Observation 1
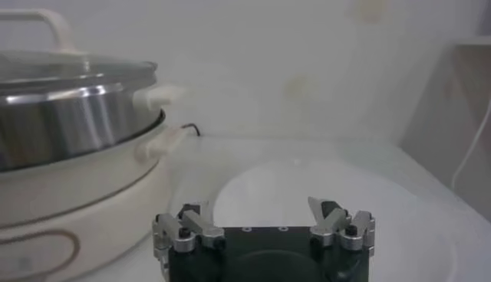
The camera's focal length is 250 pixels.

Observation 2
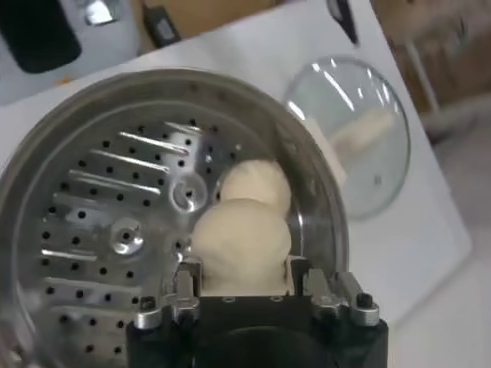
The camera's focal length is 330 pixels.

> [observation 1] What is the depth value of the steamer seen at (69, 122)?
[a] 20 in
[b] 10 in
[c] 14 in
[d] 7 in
[b]
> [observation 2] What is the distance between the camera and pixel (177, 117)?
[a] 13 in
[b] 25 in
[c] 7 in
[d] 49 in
[a]
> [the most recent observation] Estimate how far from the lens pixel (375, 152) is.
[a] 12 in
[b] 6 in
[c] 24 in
[c]
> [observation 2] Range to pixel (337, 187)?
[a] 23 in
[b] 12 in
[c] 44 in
[b]
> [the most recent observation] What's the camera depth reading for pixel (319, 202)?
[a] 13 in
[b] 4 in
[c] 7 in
[a]
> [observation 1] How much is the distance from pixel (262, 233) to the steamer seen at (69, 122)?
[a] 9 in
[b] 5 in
[a]
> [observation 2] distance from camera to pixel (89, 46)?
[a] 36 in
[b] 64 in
[a]
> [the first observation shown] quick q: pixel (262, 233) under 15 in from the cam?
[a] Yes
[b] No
[a]
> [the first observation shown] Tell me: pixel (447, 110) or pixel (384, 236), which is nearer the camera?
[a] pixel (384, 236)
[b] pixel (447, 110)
[a]
